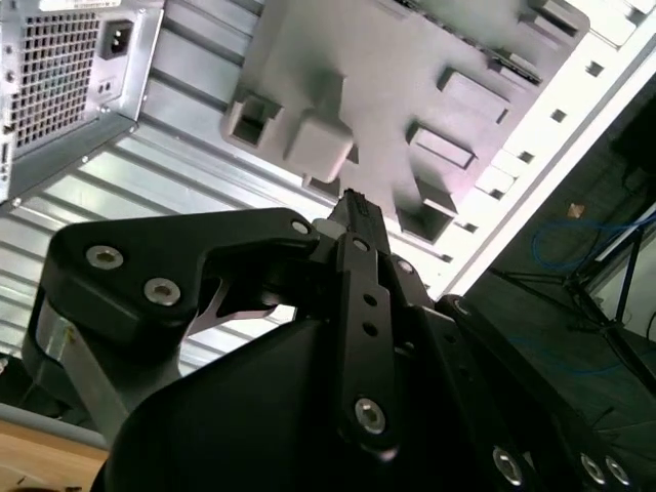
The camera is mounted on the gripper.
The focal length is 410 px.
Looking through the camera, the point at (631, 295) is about 50.3 in away.
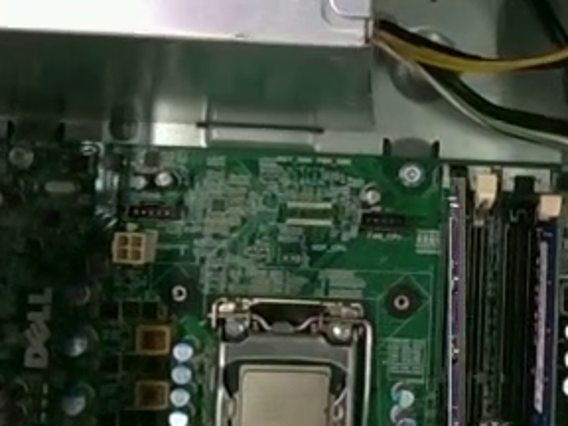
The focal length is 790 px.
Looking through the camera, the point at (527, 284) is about 10.1 in away.
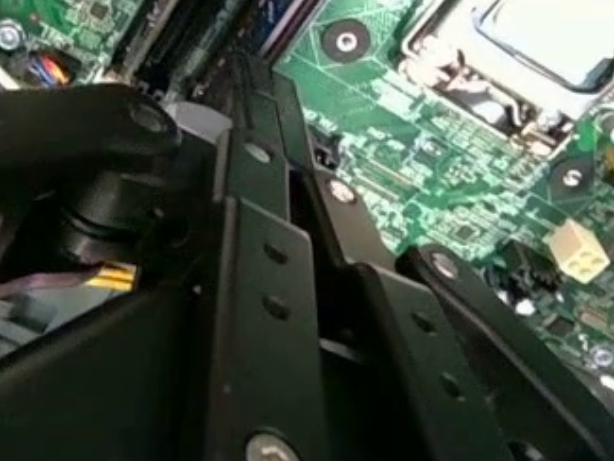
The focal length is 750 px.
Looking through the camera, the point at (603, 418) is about 4.3 in away.
